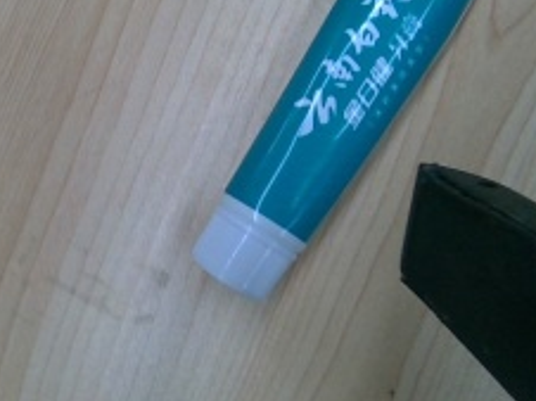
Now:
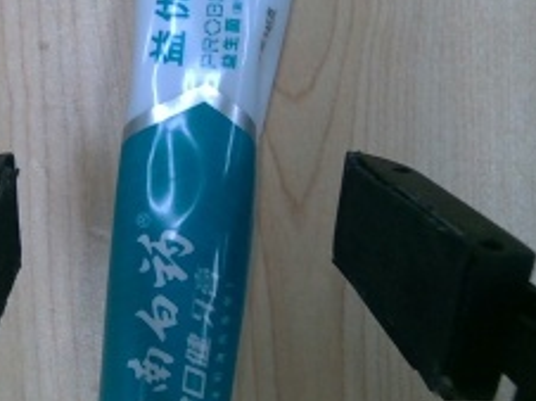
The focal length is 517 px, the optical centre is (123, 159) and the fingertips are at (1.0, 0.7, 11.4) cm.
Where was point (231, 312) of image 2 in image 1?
[418, 59]
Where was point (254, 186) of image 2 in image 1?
out of view
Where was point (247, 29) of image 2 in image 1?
out of view
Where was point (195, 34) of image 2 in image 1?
out of view
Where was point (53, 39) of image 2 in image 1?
out of view
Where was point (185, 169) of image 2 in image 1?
out of view
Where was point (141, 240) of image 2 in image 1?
out of view
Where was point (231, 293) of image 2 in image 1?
[424, 44]
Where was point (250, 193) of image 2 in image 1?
out of view
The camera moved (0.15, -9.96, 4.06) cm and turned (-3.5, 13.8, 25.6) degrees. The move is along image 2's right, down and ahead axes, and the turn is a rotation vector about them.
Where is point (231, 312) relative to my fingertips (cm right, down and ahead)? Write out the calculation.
Match in image 1: (418, 59)
Lens distortion: small
Without the rotation = (418, 59) rotated by (3.5, -13.8, -25.6) degrees = (207, -47)
Parallax in y = -47 - 312 = -359 px
Pixels from centre = -47 - 159 = -206 px
Depth = (focal length * move down - pixels from centre * move ahead) / parallax = (517 * (-9.96) - (-206) * 4.06) / (-359) = (-5149.32 - (-836.36)) / (-359) = -4312.96 / (-359) = 12.0 cm
Right of the camera = (x - centre x) * depth / focal length = (231 - 123) * 12.0 / 517 = 2.5 cm
Down from the camera = (y - centre y) * depth / focal length = (312 - 159) * 12.0 / 517 = 3.6 cm
From the fingertips = (right, down, depth) - fingertips = (2.5, 3.6, 12.0) - (1.0, 0.7, 11.4) = (1.5, 2.9, 0.6) cm
Would closing now pinch that exact spot? no
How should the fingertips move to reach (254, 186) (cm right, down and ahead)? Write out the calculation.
Match in image 1: out of view, so can't triangulate
Estimated depth ~ 12.4 cm
Right of the camera = (x - centre x) * depth / focal length = (254 - 123) * 12.4 / 517 = 3.1 cm
Down from the camera = (y - centre y) * depth / focal length = (186 - 159) * 12.4 / 517 = 0.6 cm
From the fingertips = (right, down, depth) - fingertips = (3.1, 0.6, 12.4) - (1.0, 0.7, 11.4) = (2.1, -0.1, 1.0) cm
Would closing now pinch that exact spot? maybe
